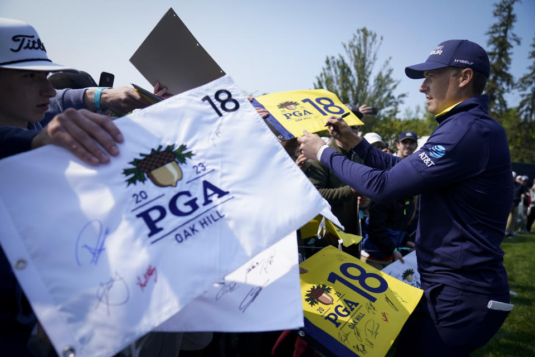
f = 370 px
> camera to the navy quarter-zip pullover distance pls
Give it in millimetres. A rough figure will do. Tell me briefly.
That's 1186 millimeters.
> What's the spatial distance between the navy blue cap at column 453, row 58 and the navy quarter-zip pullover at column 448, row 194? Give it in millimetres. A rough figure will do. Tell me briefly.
I get 458 millimeters.
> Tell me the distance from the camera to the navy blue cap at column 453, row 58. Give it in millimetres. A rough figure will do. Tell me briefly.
1254 millimeters.
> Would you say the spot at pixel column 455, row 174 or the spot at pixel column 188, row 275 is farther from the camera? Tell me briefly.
The spot at pixel column 455, row 174 sits farther back.
